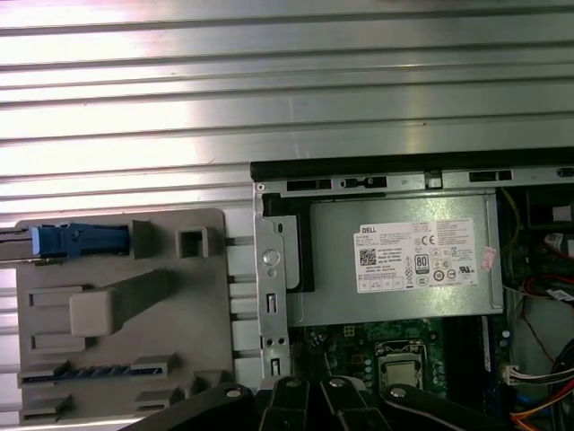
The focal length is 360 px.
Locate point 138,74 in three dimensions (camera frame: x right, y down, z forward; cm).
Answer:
(-15.9, -15.8, 38.1)

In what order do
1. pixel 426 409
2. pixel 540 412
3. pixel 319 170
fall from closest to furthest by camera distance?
pixel 426 409
pixel 319 170
pixel 540 412

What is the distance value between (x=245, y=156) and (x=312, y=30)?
0.514 ft

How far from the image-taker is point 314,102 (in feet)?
1.258

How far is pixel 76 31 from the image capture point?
0.381 meters

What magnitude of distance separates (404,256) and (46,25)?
0.437 meters

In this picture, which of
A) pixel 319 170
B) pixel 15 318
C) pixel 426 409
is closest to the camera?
pixel 426 409

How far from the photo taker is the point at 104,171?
1.240 ft

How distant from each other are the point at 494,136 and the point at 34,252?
0.432 metres

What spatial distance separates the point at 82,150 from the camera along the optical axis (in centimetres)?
37.8

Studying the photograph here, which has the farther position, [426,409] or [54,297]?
[54,297]

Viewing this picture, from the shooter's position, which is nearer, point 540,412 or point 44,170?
point 540,412

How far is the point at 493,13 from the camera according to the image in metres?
0.389

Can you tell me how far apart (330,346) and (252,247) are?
0.128 m

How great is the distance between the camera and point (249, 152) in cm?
38.1

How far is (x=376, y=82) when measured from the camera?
385 millimetres

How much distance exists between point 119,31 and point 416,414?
441 millimetres

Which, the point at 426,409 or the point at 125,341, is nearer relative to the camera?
the point at 426,409

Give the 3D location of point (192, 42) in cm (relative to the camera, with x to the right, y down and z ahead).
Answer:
(-10.1, -19.2, 38.2)

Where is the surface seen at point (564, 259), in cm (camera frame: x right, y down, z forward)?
(24.5, 3.4, 30.9)

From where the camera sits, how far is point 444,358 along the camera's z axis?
0.359 metres

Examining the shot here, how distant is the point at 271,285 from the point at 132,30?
0.339 metres

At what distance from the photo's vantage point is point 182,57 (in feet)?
1.254
